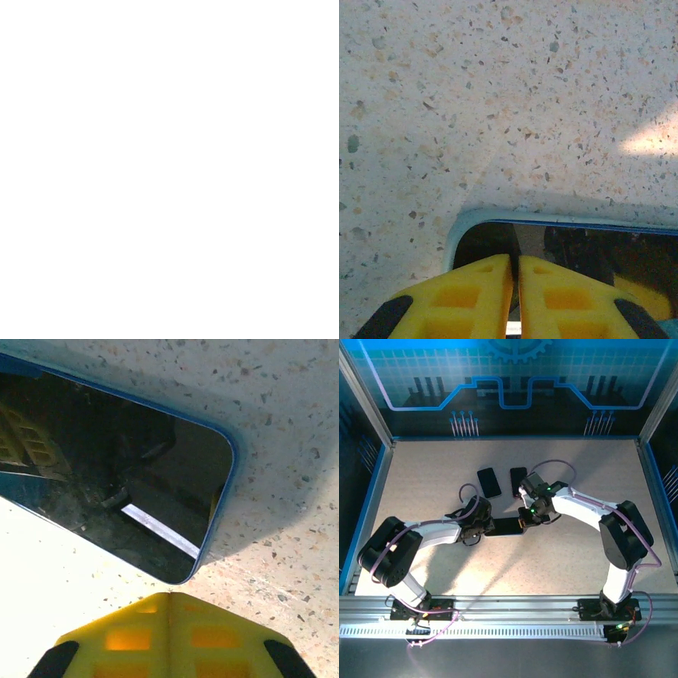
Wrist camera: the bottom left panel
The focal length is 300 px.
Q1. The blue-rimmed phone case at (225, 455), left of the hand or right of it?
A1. right

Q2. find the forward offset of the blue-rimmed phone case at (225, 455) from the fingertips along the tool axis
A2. approx. 4.4 cm

